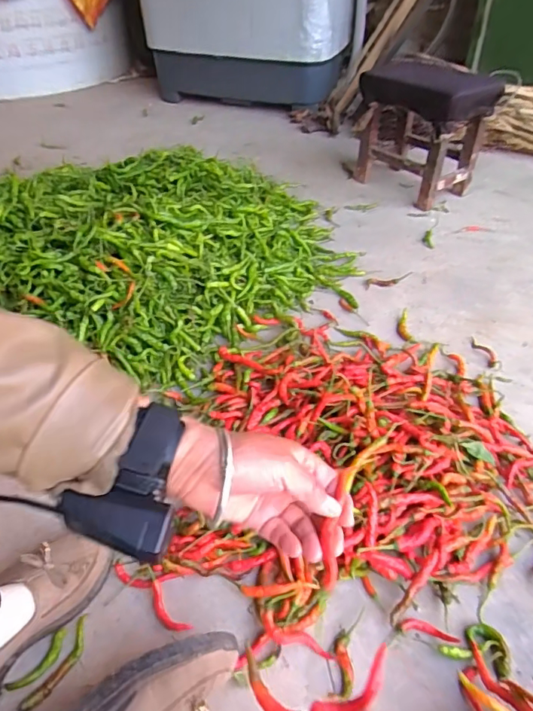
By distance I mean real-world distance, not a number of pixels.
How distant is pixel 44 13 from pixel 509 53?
5.708 ft

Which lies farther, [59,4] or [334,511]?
[59,4]

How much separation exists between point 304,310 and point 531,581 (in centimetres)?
55.0

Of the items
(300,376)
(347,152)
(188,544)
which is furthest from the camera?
(347,152)

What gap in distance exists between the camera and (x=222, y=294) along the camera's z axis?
0.884 meters

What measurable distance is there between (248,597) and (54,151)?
155.6 cm

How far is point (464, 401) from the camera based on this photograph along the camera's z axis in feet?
2.483

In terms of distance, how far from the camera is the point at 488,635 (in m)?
0.522

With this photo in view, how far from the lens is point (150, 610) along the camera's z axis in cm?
54.4

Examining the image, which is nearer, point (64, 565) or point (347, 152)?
point (64, 565)

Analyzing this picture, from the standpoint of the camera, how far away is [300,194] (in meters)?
1.369

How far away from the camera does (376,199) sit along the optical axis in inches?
52.19

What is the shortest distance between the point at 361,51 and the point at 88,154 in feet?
3.374

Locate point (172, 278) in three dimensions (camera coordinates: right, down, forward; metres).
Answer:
(-0.163, -0.133, 0.860)

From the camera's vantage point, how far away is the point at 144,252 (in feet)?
2.771

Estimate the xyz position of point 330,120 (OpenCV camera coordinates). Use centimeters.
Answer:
(22.1, -80.9, 171.4)

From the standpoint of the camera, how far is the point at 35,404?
0.944 ft

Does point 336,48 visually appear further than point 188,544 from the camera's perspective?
Yes

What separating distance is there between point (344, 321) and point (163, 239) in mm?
355

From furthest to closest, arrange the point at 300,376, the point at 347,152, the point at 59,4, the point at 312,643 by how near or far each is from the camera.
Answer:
1. the point at 59,4
2. the point at 347,152
3. the point at 300,376
4. the point at 312,643

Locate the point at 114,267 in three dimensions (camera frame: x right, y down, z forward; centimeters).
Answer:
(-24.8, -14.3, 81.6)

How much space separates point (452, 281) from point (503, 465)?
471 mm

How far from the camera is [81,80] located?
6.872 ft
